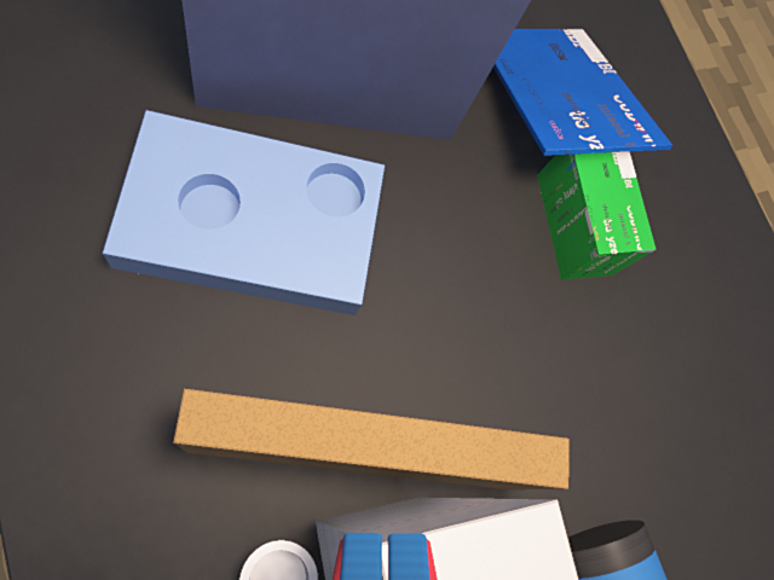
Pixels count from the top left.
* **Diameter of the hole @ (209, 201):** 0.038 m
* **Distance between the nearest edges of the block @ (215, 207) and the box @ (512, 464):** 0.073 m
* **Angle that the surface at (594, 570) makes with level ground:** 45 deg
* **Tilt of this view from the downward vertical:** 20 deg
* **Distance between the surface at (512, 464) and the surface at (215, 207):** 0.243 m
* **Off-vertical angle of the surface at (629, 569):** 84 deg
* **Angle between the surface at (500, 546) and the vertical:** 90 deg
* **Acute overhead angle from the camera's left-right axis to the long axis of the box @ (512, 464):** 6 deg
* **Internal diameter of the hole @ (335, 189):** 0.038 m
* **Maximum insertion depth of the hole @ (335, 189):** 0.016 m
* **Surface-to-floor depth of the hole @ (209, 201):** 0.016 m
